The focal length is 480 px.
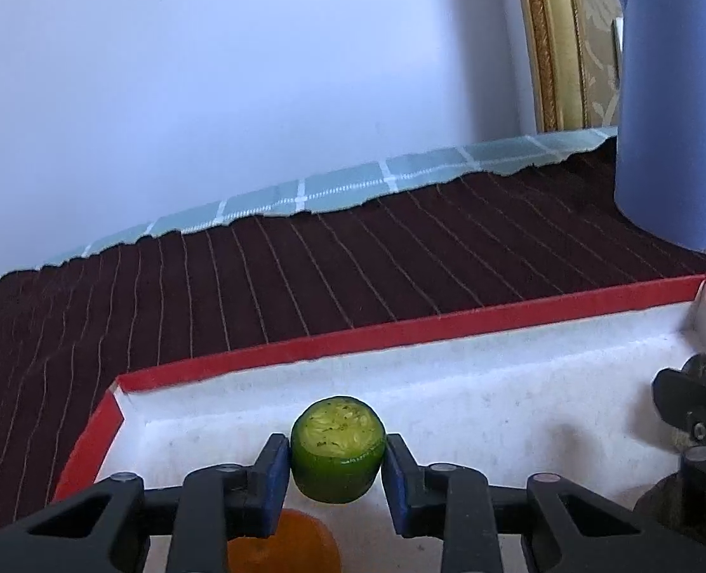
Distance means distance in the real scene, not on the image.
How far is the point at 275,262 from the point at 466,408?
0.675 ft

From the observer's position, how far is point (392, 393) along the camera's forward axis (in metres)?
0.22

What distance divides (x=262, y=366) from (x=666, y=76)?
12.27 inches

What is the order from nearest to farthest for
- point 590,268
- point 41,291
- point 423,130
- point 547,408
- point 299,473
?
1. point 299,473
2. point 547,408
3. point 590,268
4. point 41,291
5. point 423,130

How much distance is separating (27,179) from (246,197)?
1.908 feet

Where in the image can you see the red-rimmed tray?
(404, 329)

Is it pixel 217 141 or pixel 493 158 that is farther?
pixel 217 141

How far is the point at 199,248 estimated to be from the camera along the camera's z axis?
41.6 centimetres

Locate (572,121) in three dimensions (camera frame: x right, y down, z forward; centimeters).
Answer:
(30.5, -23.5, 58.6)

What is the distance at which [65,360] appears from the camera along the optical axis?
0.31 meters

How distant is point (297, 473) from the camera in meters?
0.14

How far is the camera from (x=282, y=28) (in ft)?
2.09

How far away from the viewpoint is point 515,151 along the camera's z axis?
481 millimetres

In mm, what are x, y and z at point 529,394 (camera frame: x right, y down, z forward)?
(81, 48, 203)

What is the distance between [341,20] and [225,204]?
1.149 feet

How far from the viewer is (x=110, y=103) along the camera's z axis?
694 mm

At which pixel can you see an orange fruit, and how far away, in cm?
(299,551), 13.6 cm

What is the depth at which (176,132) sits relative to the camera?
73.0cm

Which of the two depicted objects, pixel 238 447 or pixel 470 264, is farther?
pixel 470 264
